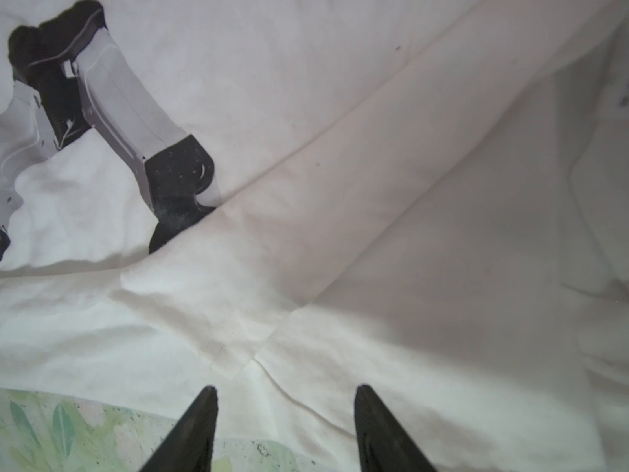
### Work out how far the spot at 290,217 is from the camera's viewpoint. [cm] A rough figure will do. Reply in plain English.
The spot at 290,217 has a depth from the camera of 12 cm.

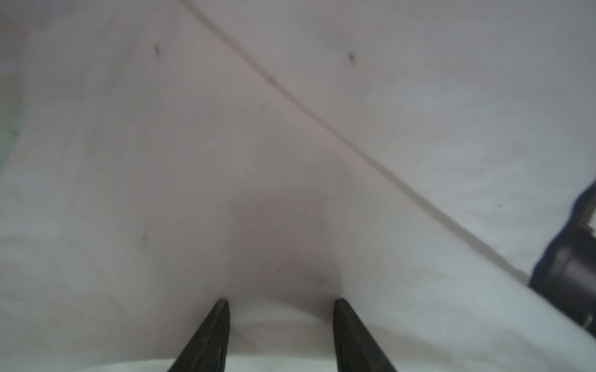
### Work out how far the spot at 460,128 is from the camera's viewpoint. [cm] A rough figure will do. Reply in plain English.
The spot at 460,128 has a depth from the camera of 9 cm.

